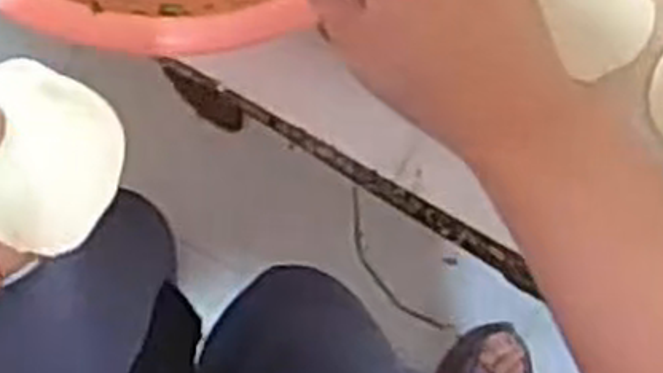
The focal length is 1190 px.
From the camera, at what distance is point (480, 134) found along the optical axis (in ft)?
1.38

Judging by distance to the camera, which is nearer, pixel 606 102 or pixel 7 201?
pixel 7 201

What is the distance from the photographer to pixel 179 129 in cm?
142.1

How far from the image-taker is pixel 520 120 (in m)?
0.42

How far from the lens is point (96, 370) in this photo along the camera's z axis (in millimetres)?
527

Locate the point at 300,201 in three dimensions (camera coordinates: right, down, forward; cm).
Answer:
(-3.8, 1.9, 144.0)

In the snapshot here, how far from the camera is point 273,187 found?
144.8 cm

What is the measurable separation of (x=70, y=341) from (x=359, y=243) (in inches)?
33.53

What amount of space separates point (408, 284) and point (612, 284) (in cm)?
101.1

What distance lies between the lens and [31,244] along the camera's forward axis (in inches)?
17.23

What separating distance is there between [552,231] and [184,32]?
205 mm

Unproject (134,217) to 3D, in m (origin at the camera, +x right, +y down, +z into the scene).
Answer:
(-0.117, 0.018, 0.700)

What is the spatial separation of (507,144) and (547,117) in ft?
0.05

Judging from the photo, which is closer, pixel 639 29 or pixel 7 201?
pixel 7 201

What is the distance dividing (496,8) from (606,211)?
3.11 inches

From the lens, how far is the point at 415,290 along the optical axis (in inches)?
56.15

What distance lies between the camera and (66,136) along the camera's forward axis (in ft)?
1.39

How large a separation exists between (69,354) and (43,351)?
33 millimetres

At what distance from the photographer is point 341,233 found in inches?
56.10

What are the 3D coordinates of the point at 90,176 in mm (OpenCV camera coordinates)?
(-87, -4, 425)
